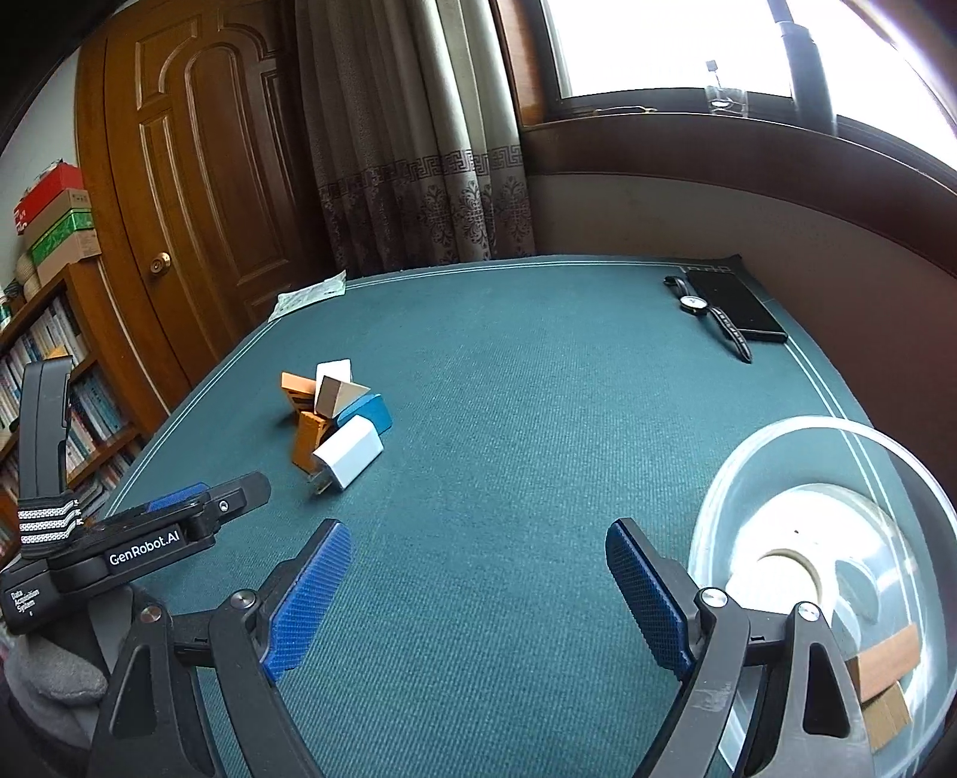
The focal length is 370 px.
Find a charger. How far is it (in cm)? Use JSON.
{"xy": [349, 450], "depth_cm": 22.9}
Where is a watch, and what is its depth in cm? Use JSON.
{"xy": [693, 303], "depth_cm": 33.4}
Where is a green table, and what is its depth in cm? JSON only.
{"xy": [539, 359], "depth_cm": 31.2}
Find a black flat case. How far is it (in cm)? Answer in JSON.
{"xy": [735, 303], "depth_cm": 32.2}
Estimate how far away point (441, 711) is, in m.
0.126
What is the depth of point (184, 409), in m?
0.381
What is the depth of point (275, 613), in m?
0.066
